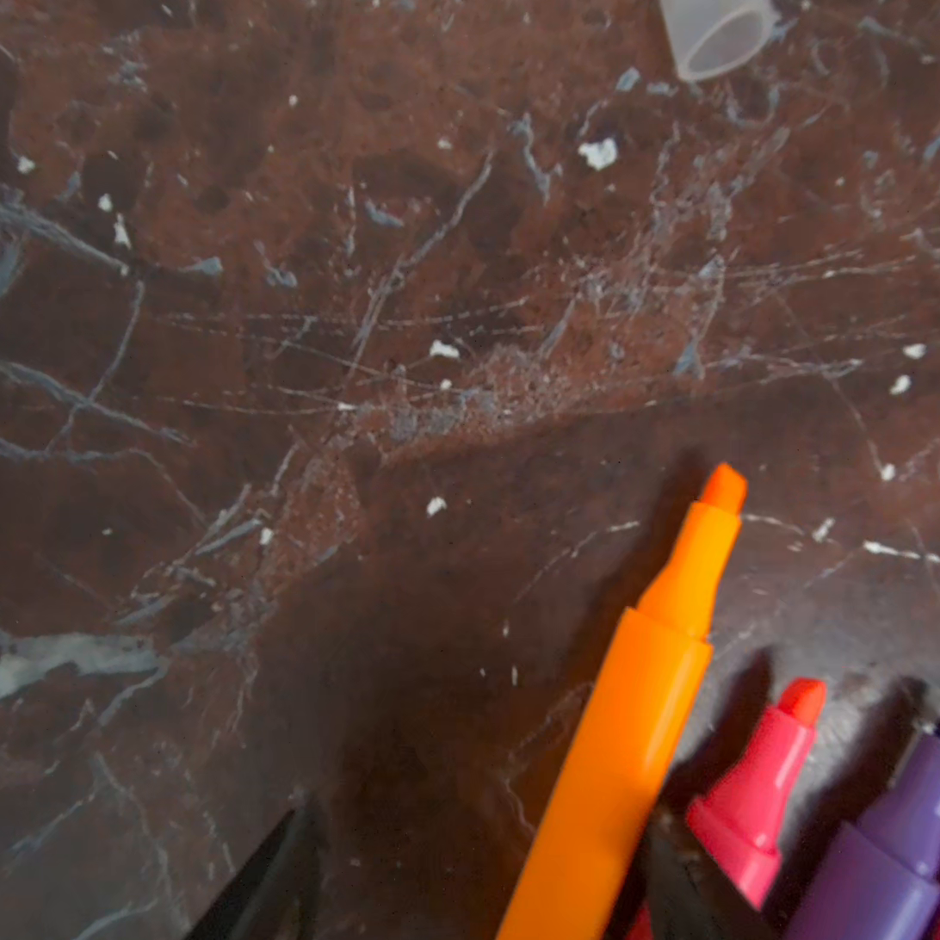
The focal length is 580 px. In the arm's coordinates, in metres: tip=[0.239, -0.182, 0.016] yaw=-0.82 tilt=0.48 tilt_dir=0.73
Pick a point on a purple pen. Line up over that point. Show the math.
Purple pen: pixel (859, 923)
Where the gripper would land: (480, 812)
Gap right in the image ≈ 0.061 m
Gap up in the image ≈ -0.012 m
Image right, in the arm's axes = (cos(yaw), sin(yaw)) = (cos(-0.82), sin(-0.82)) = (0.682, -0.731)
Image up, in the arm's axes = (-sin(yaw), cos(yaw)) = (0.731, 0.682)
Move = gap right × image right + gap up × image up = 0.061 × (0.682, -0.731) + (-0.012) × (0.731, 0.682) = (0.033, -0.053) m
New position = tip + move = (0.239, -0.182) + (0.033, -0.053) = (0.272, -0.235) m
Distance to move = √(0.033² + (-0.053)²) = 0.062 m
Lined up already (within 0.02 m)? 0.062 ≥ 0.02, so no
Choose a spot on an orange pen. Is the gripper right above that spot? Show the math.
Orange pen: pixel (613, 772)
Where the gripper would land: (480, 812)
Gap right in the image ≈ 0.022 m
Gap up in the image ≈ 0.010 m
Image right, in the arm's axes = (cos(yaw), sin(yaw)) = (cos(-0.82), sin(-0.82)) = (0.682, -0.731)
Image up, in the arm's axes = (-sin(yaw), cos(yaw)) = (0.731, 0.682)
Move = gap right × image right + gap up × image up = 0.022 × (0.682, -0.731) + 0.010 × (0.731, 0.682) = (0.022, -0.009) m
New position = tip + move = (0.239, -0.182) + (0.022, -0.009) = (0.261, -0.191) m
Distance to move = √(0.022² + (-0.009)²) = 0.024 m
Lined up (within 0.02 m)? 0.024 ≥ 0.02, so no
